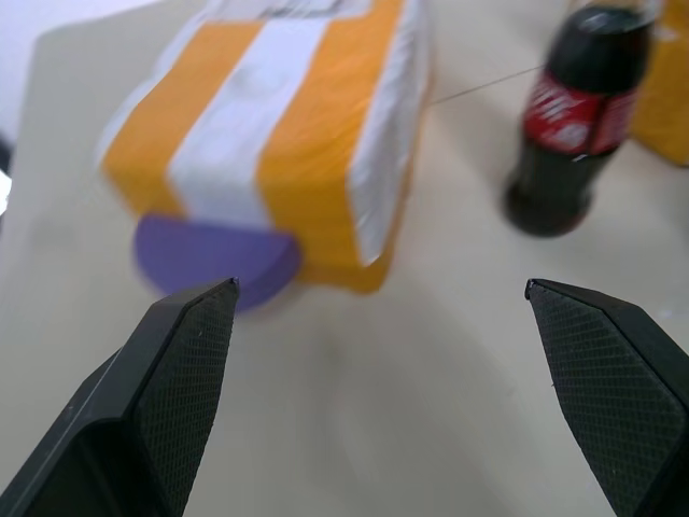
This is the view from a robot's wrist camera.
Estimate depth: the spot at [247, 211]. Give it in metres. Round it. 0.24
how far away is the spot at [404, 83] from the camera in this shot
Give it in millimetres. 249
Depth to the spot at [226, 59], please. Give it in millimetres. 279
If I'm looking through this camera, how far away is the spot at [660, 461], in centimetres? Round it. 6
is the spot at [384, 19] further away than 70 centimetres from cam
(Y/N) N.
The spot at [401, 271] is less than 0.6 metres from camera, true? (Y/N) Y.
